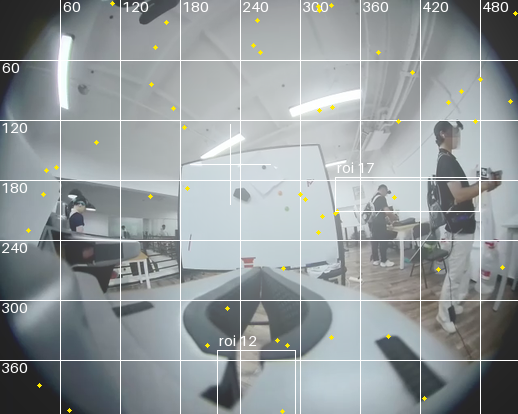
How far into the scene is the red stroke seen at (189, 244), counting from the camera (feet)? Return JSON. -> {"answer_ft": 2.8}
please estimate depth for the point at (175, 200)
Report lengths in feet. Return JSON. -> {"answer_ft": 13.4}
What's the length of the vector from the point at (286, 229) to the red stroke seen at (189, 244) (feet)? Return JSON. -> {"answer_ft": 2.4}
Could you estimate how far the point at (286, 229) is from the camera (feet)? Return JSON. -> {"answer_ft": 2.6}
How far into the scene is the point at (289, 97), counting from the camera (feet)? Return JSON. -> {"answer_ft": 6.9}
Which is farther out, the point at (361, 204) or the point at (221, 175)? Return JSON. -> {"answer": "point at (361, 204)"}
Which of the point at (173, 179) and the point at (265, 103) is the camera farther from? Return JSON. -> {"answer": "point at (173, 179)"}
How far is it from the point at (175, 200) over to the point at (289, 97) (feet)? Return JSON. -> {"answer_ft": 15.7}
